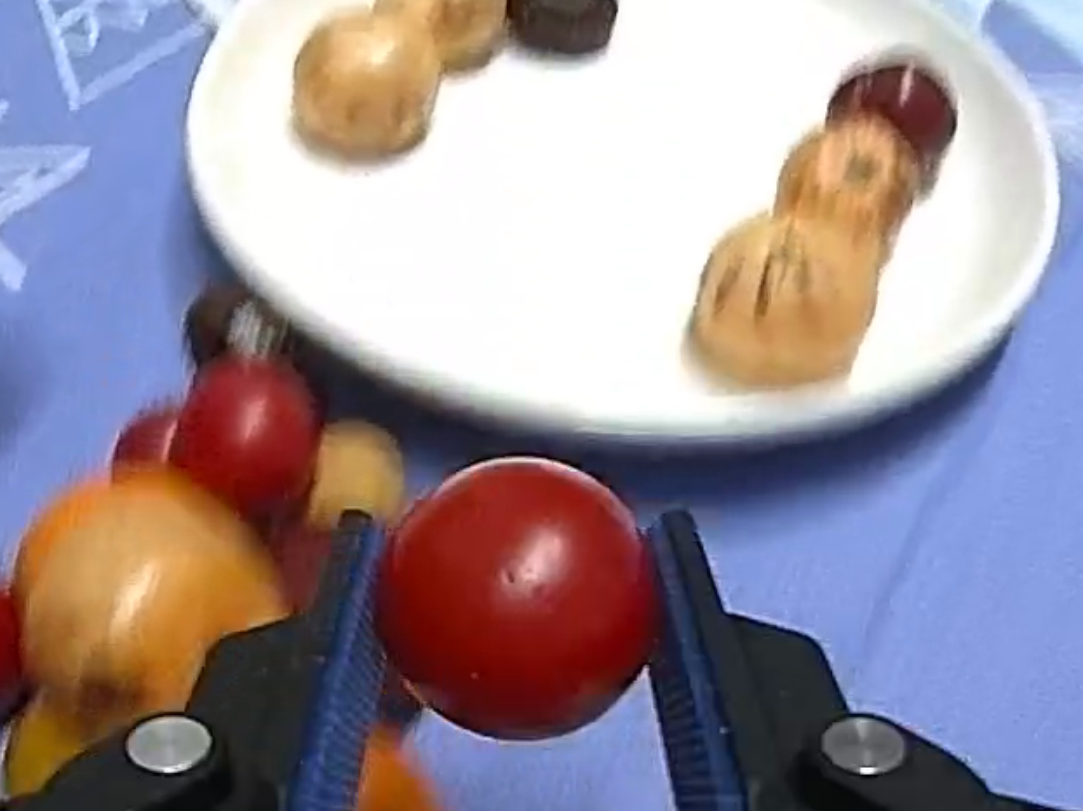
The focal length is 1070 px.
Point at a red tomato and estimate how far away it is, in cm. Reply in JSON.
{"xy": [519, 599], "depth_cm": 10.2}
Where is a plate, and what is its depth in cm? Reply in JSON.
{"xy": [998, 251], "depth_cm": 27.4}
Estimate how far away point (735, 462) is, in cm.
25.2
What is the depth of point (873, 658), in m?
0.212
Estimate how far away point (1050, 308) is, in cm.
29.2
